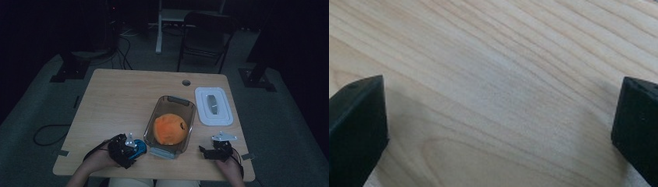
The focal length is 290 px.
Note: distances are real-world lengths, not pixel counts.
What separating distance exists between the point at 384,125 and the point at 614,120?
80 mm

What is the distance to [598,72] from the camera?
117mm

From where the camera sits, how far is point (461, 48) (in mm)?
117

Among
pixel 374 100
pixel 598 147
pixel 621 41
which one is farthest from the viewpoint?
pixel 621 41

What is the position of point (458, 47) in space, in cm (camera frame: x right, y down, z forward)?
(-1.4, -1.9, 11.7)

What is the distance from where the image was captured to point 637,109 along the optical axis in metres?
0.083

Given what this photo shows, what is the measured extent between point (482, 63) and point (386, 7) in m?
0.051

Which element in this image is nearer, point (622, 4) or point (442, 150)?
point (442, 150)

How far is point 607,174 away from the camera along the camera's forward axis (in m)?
0.100

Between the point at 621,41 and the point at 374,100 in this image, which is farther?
the point at 621,41

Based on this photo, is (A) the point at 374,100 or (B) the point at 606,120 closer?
(A) the point at 374,100

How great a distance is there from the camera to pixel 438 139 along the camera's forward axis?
0.101 metres

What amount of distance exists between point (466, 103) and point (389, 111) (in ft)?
0.092

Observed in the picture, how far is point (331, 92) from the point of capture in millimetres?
105

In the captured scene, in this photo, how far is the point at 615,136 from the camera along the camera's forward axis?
0.338 feet

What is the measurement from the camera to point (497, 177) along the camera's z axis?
97 mm

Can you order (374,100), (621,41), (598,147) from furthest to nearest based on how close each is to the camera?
1. (621,41)
2. (598,147)
3. (374,100)

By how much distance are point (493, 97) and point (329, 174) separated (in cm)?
6.2

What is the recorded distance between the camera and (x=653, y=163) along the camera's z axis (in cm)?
7.8

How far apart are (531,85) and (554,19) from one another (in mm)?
34

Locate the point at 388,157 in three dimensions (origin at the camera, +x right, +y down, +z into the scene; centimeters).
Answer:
(-3.5, 2.2, 9.7)

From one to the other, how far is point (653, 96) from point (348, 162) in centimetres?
7.7

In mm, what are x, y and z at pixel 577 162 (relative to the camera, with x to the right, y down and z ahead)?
(28, 23, 101)
